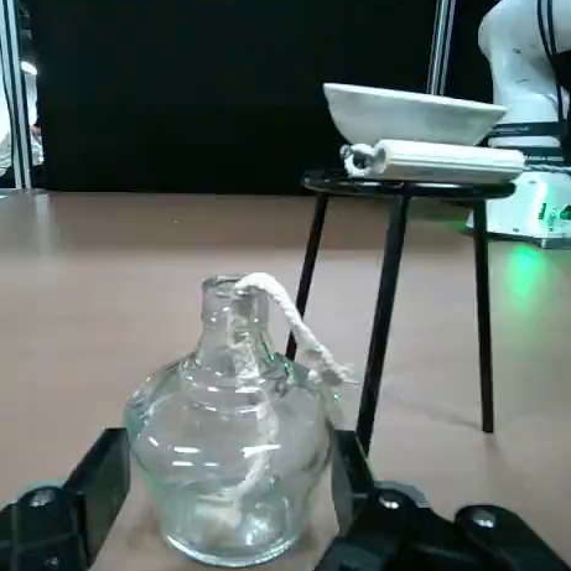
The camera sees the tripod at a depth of 17.7 cm.
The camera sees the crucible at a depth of 14.7 cm.
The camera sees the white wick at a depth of 16.5 cm.
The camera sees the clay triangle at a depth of 15.1 cm.
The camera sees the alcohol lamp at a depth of 14.3 cm.
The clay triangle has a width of 1.2 cm.
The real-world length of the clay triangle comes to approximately 5.8 cm.
